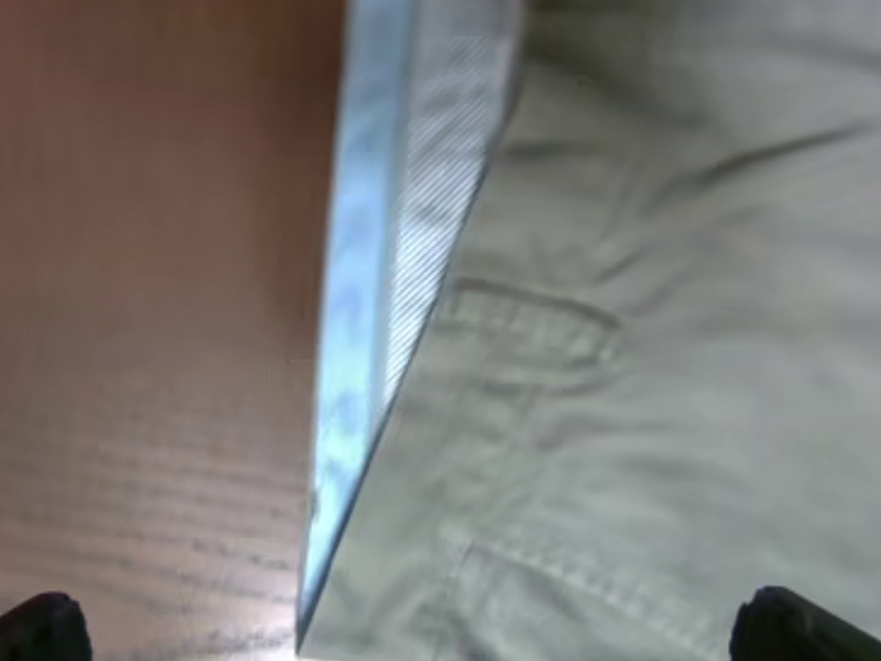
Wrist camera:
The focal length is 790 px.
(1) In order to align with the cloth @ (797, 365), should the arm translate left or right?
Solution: right
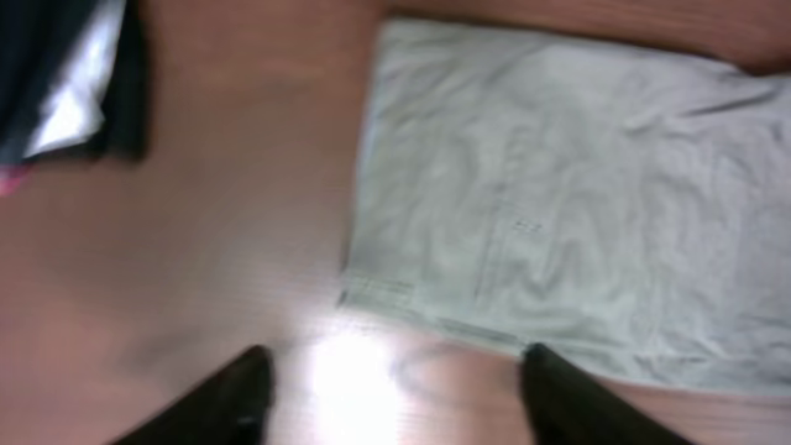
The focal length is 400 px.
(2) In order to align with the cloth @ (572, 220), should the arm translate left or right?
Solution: right
